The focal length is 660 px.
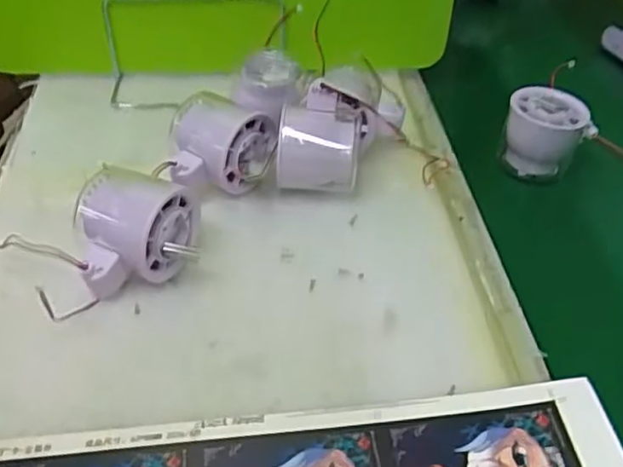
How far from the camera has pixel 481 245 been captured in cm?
45.7

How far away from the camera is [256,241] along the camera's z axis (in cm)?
43.9

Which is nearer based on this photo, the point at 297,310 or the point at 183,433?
the point at 183,433

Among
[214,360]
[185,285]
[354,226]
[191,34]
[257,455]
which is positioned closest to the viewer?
[257,455]

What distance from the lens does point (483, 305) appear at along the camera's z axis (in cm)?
40.6

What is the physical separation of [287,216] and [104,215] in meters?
0.13

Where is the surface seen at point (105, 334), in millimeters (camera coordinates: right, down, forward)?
(-118, 58, 374)

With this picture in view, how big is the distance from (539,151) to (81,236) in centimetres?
34.6

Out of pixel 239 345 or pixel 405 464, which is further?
pixel 239 345

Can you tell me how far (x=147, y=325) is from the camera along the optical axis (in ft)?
1.24

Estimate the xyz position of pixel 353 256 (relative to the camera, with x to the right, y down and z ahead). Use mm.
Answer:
(27, 15, 428)

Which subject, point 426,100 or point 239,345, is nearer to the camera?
point 239,345

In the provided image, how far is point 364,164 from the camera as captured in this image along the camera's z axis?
0.50 m

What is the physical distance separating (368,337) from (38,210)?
0.786ft

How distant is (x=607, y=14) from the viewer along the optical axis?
0.94 metres

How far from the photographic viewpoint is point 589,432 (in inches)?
12.90

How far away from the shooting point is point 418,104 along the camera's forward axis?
0.61 m

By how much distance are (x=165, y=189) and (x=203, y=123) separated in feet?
0.32

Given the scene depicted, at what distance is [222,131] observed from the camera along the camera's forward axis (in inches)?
17.79

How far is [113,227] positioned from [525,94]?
33.4 centimetres

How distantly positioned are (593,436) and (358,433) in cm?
11.7

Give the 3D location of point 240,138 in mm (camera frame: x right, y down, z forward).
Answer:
(-47, -64, 440)

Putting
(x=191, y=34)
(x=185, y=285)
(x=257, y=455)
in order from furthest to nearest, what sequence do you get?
(x=191, y=34) → (x=185, y=285) → (x=257, y=455)
